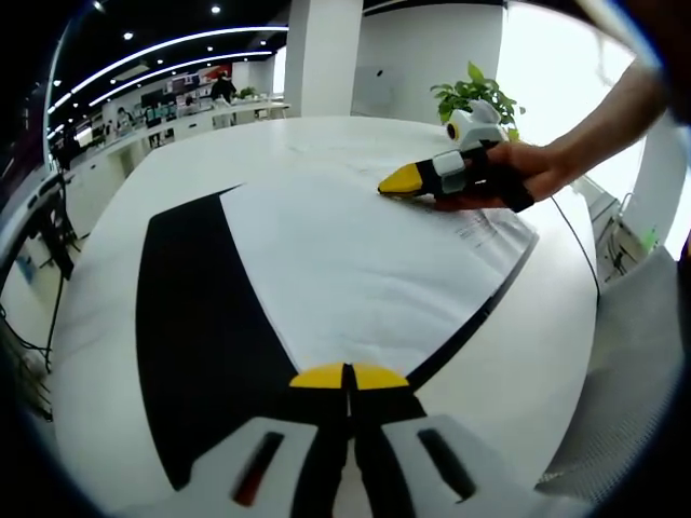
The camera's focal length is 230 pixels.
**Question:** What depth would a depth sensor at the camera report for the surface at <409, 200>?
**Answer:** It's 27.3 cm away.

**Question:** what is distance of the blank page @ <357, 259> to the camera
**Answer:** Its depth is about 18.8 cm.

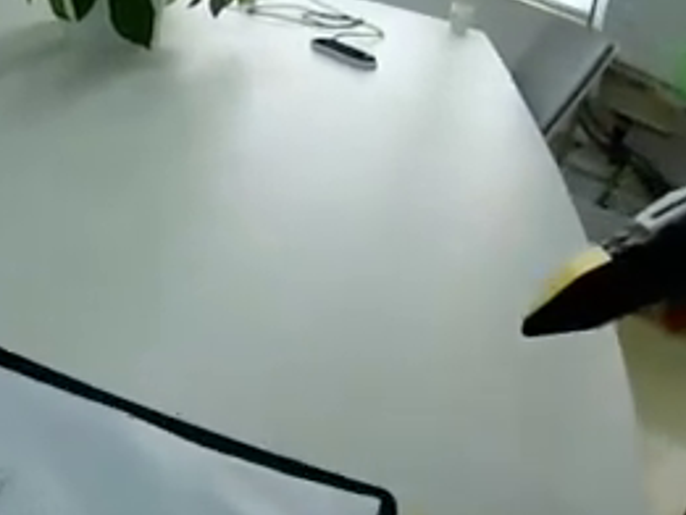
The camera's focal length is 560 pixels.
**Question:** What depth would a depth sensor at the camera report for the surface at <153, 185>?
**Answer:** It's 37.4 cm away.

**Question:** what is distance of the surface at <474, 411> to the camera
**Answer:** Its depth is about 26.8 cm.

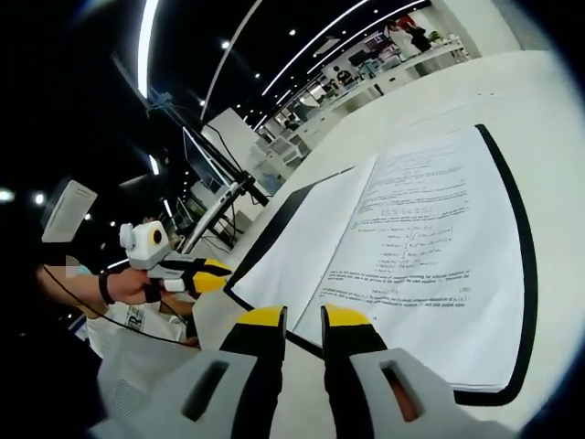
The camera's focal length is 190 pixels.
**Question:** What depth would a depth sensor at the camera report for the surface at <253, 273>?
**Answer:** It's 32.7 cm away.

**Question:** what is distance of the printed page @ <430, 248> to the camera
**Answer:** Its depth is about 12.7 cm.

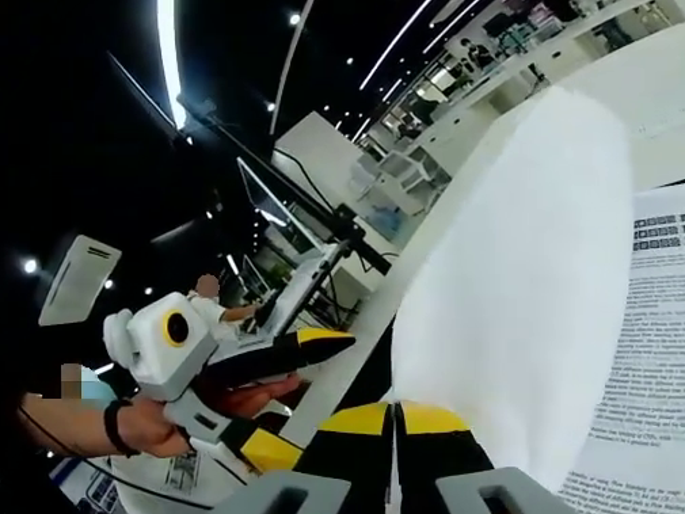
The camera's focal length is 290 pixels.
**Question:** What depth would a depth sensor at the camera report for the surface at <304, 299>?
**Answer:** It's 50.4 cm away.

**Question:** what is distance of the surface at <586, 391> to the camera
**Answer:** Its depth is about 10.6 cm.

